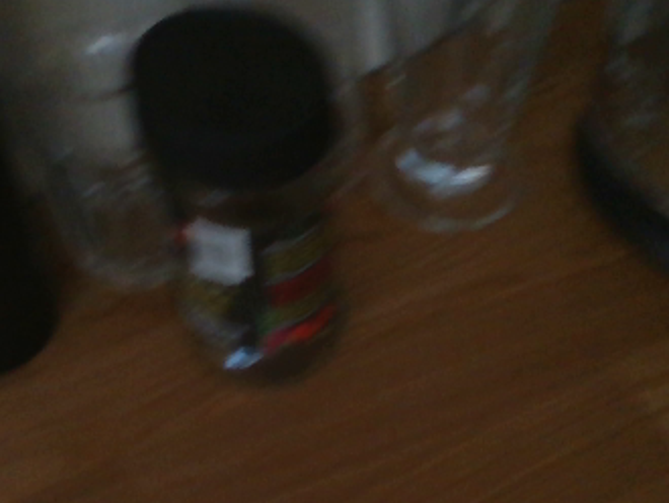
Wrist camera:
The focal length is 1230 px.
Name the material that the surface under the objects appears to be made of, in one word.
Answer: Wood
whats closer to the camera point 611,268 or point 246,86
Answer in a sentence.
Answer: Point 246,86 is nearer.
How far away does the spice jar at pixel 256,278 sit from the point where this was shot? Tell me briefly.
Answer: Roughly 41cm.
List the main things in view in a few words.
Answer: Dark-lidded jar, clear glasses, dark objects at edges
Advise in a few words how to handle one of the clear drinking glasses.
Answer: Grip gently and keep it upright
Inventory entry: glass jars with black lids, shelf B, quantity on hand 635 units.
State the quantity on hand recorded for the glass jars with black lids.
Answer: The recorded quantity on hand is 635 units.
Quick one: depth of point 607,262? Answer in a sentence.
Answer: Point 607,262 sits about 53cm away.
